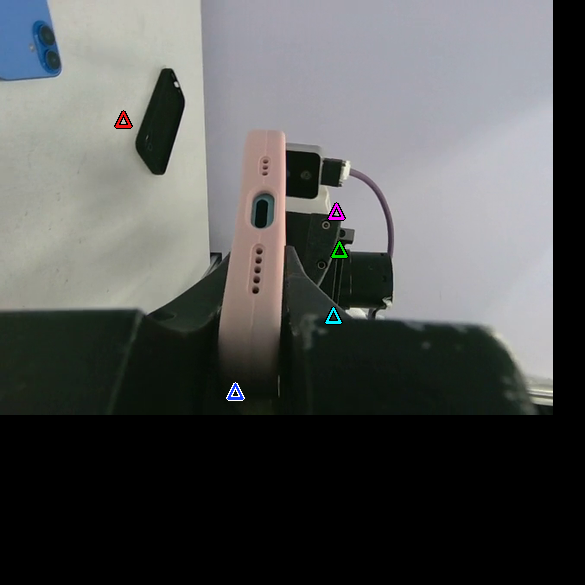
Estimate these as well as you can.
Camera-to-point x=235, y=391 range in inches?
3.0
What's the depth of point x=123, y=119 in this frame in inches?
15.9
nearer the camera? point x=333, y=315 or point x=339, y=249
point x=333, y=315
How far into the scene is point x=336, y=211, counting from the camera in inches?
30.6
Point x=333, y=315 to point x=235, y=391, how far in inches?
1.1
